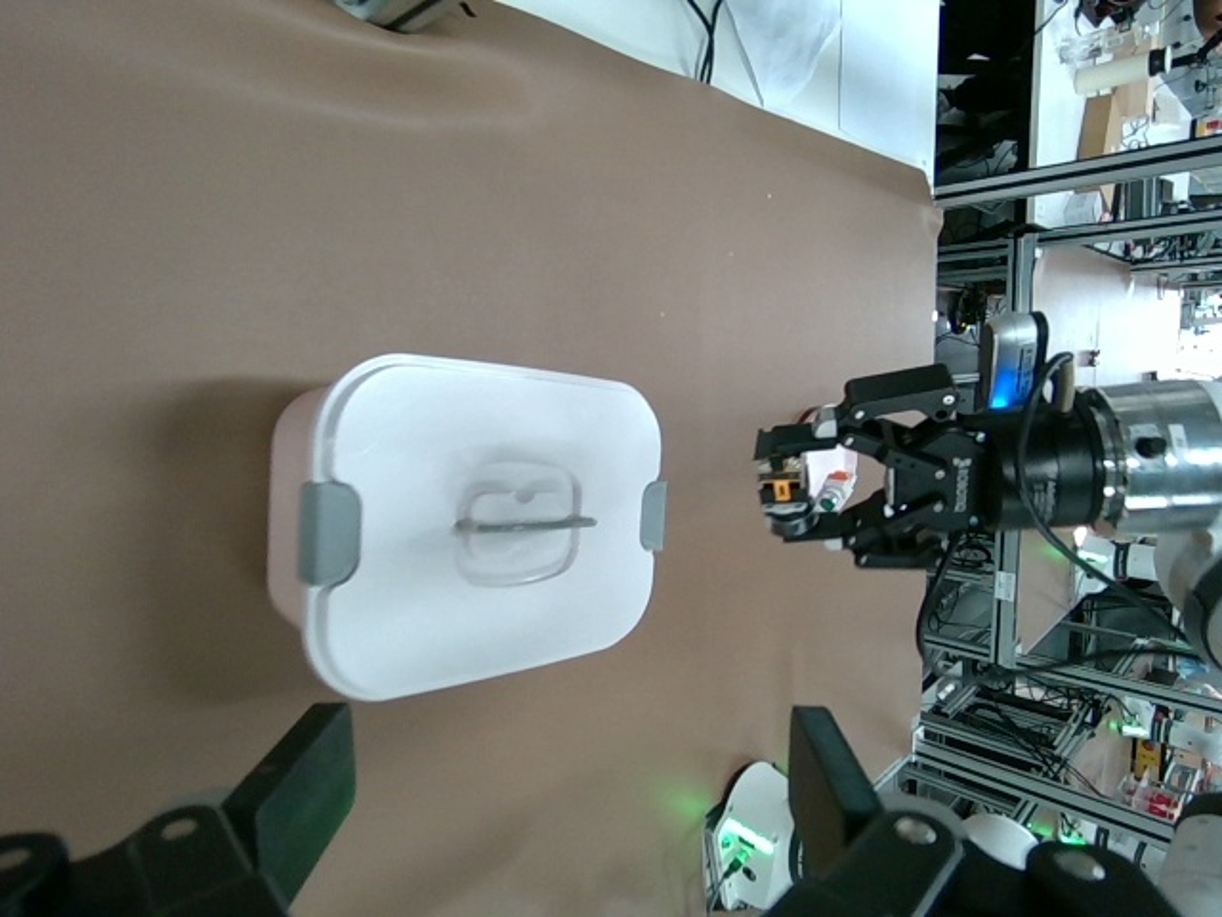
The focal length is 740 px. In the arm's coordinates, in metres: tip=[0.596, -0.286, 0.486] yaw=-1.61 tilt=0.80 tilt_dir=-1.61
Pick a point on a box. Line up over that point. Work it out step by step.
Box: pixel (470, 524)
Going straight down, the gripper lands at: (96, 524)
Gap right in the picture ≈ 0.203 m
Gap up in the picture ≈ -0.011 m
Picture right, in the arm's axes = (cos(yaw), sin(yaw)) = (cos(-1.61), sin(-1.61)) = (-0.039, -0.999)
Picture up, in the arm's axes = (-sin(yaw), cos(yaw)) = (0.999, -0.039)
Move = gap right × picture right + gap up × picture up = 0.203 × (-0.039, -0.999) + (-0.011) × (0.999, -0.039) = (-0.019, -0.202) m
Goal = tip + move = (0.596, -0.286) + (-0.019, -0.202) = (0.577, -0.488) m
Length of the move = √((-0.019)² + (-0.202)²) = 0.203 m
Lined up already (within 0.02 m)? 0.203 ≥ 0.02, so no
